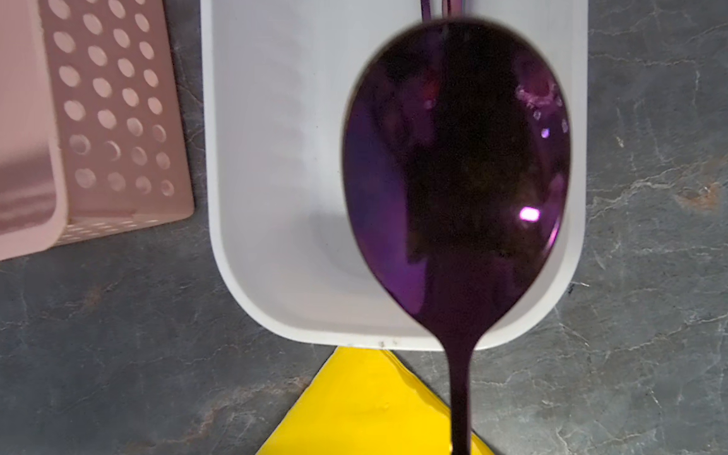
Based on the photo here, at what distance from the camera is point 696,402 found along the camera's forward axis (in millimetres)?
181

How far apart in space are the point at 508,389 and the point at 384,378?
7.2 cm

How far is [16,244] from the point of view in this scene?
231 millimetres

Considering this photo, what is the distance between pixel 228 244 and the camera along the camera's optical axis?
209 millimetres

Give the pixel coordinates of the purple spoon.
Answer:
(456,164)

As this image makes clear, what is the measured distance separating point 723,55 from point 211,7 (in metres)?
0.24

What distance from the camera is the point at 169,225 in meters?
0.31

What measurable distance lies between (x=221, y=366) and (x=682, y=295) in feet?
0.90

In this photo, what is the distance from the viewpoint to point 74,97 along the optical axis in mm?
234

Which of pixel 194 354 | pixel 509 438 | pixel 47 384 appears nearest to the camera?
pixel 509 438

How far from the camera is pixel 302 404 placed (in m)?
0.27

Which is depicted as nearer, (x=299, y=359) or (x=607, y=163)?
(x=607, y=163)

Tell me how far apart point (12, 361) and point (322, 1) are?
32.9cm

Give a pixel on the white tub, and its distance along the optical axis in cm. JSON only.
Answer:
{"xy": [263, 85], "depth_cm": 23.3}

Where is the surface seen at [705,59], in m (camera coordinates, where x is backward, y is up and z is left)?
(-0.181, 0.078, -0.166)

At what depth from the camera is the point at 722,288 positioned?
0.18 metres

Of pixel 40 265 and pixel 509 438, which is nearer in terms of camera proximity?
pixel 509 438

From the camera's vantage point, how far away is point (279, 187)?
0.24m

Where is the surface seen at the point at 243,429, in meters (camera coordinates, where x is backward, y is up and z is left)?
(-0.287, -0.121, 0.074)
